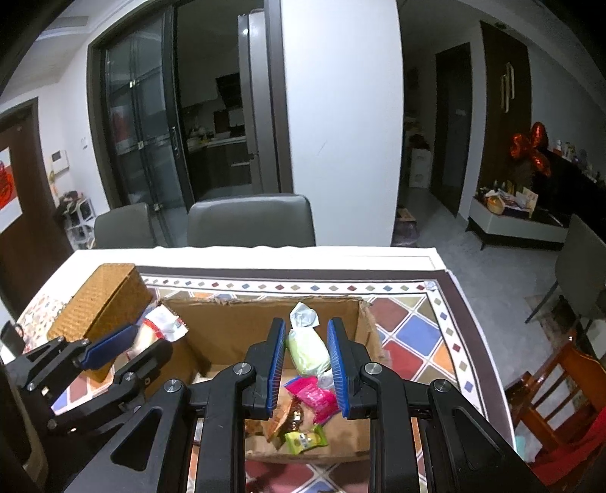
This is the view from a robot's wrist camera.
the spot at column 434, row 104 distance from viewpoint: 2.29 m
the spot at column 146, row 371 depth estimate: 0.11 m
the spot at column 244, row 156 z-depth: 2.96 m
